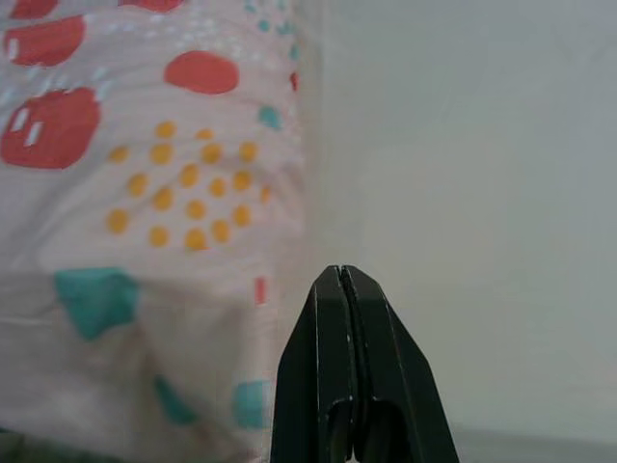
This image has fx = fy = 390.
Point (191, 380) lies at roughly 9.8 in from the camera.
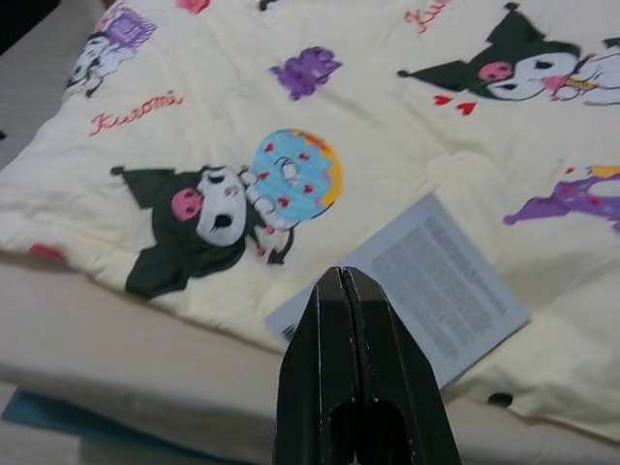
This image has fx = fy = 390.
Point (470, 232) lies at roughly 15.3 in from the camera.
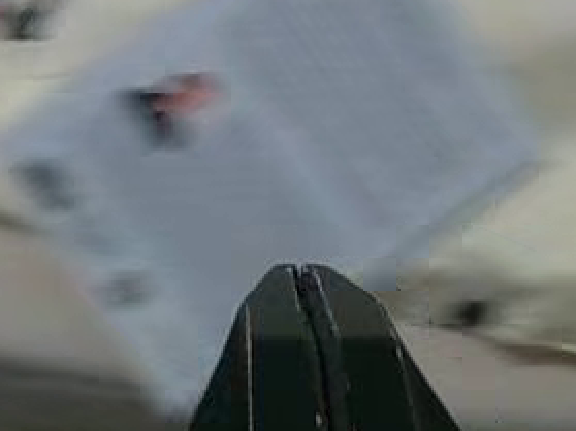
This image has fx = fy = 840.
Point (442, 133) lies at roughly 14.9 in from the camera.
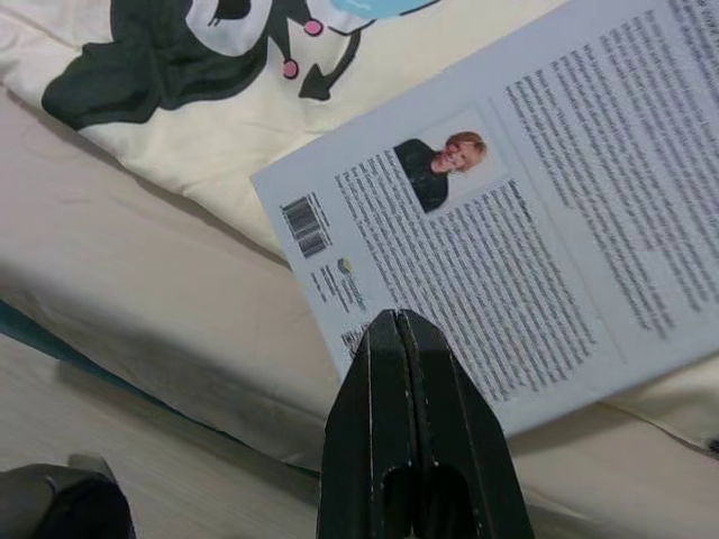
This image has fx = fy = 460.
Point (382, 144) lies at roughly 7.4 in from the camera.
